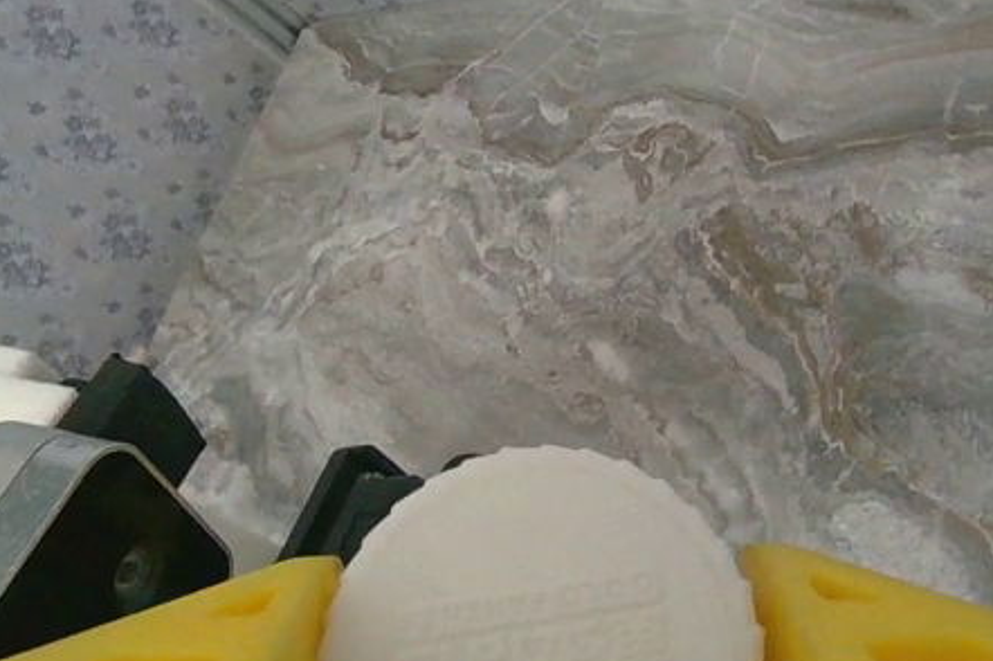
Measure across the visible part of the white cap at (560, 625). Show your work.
Actual size ≈ 3.9 cm
Opposite edges: (329, 625), (755, 625)
Apparent size = 755 − 329 = 426 px
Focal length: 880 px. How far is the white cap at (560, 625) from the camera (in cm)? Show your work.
Depth = focal length × actual size ÷ apparent size = 880 × 3.9 ÷ 426 = 8.1 cm
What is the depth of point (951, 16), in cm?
41.9
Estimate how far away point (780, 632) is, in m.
0.078
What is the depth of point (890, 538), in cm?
33.4
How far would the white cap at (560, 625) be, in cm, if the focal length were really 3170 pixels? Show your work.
Depth = focal length × actual size ÷ apparent size = 3170 × 3.9 ÷ 426 = 29.0 cm
